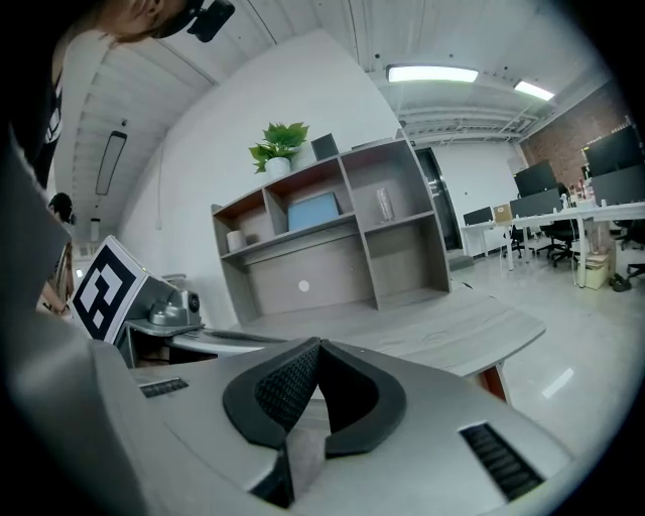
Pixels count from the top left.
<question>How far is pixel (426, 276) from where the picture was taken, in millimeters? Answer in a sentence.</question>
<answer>The z-distance from the camera to pixel (426, 276) is 542 millimeters.</answer>
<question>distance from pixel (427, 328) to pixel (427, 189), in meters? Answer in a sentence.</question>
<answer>Measured point to point, pixel (427, 328) and pixel (427, 189) are 0.408 meters apart.</answer>
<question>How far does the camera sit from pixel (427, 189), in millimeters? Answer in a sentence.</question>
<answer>The range from the camera to pixel (427, 189) is 408 millimeters.</answer>
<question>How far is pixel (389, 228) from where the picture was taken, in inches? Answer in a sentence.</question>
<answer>In camera coordinates, pixel (389, 228) has a depth of 20.7 inches.</answer>
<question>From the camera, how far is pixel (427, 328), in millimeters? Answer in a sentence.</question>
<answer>Pixel (427, 328) appears at a camera distance of 295 millimeters.</answer>
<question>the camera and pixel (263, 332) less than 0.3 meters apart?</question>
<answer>No</answer>
